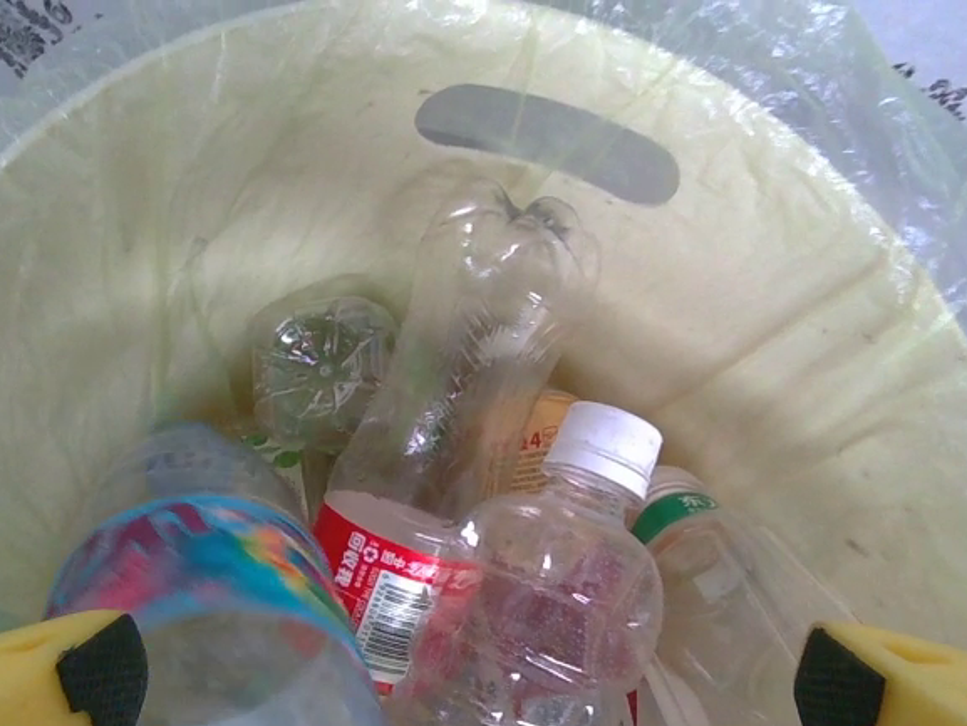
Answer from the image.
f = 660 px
tool tip to the blue-labelled bottle @ (217,579), distance please
Measure in centimeters. Number only.
6.6
